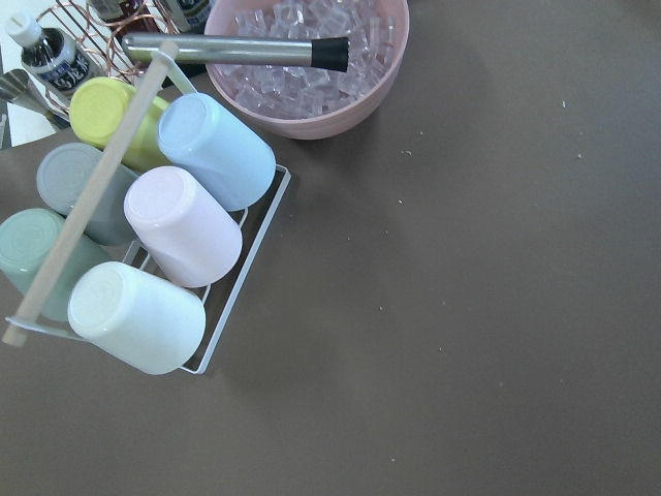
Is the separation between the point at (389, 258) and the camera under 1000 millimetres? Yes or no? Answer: Yes
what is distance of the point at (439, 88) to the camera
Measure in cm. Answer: 52.7 centimetres
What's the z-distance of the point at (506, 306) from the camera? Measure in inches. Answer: 17.7 inches
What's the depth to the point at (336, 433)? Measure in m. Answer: 0.443 metres
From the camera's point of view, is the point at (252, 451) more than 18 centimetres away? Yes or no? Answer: Yes
